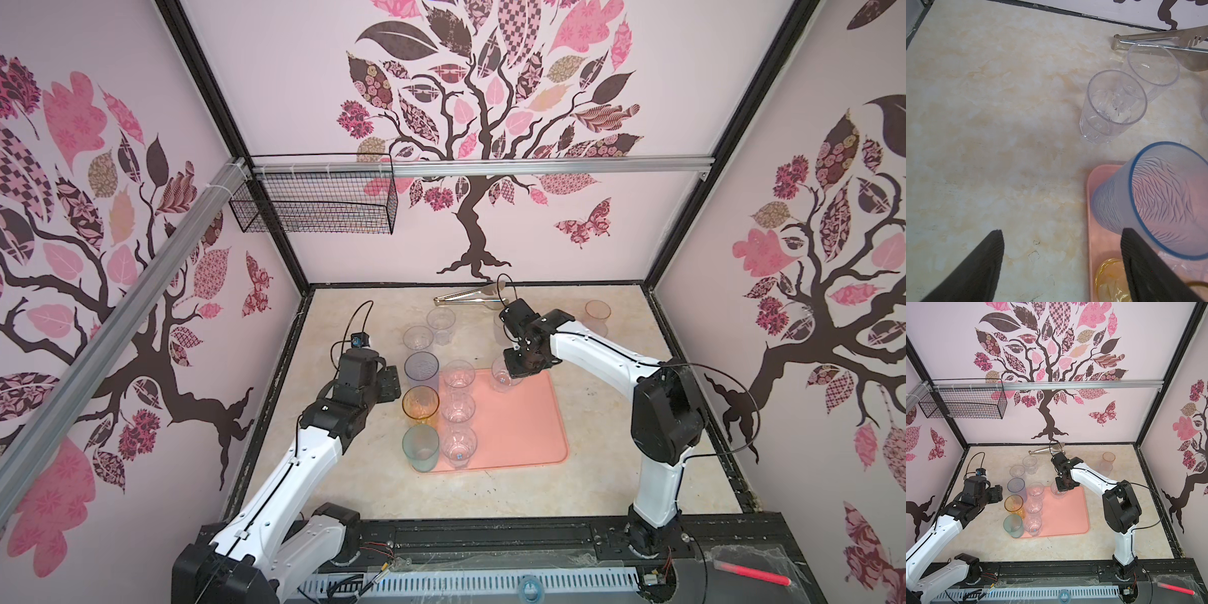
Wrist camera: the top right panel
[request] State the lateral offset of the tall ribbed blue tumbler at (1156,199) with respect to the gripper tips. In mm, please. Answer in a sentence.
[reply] Measured sideways from the fingers, the position of the tall ribbed blue tumbler at (1156,199) is 119mm right.
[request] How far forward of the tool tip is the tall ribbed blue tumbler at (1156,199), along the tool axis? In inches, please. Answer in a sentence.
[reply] The fingertips would come level with the tall ribbed blue tumbler at (1156,199) after a forward move of 3.7in.
